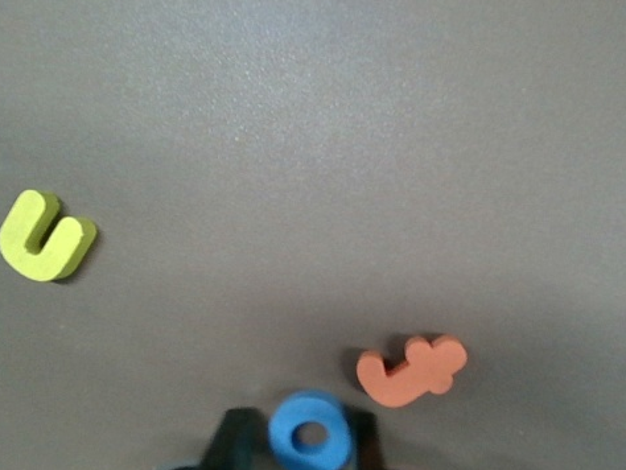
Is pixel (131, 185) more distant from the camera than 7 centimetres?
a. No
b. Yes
b

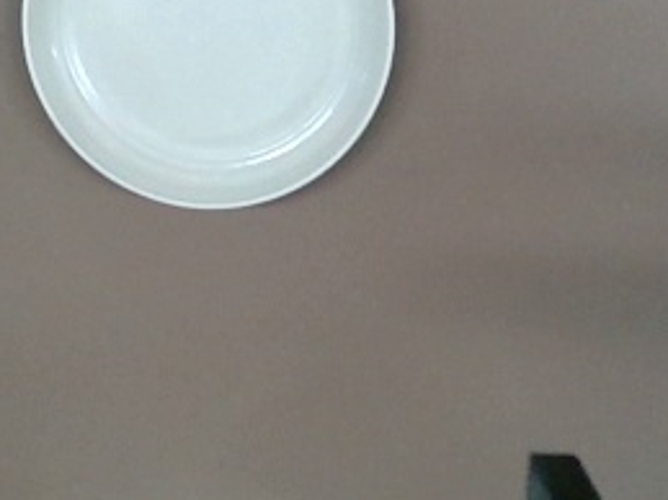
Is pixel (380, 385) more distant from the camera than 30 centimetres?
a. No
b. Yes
b

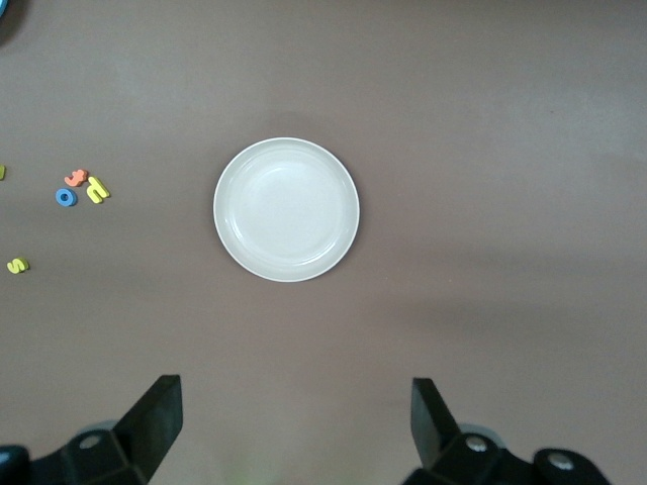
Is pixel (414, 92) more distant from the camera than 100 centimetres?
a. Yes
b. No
b

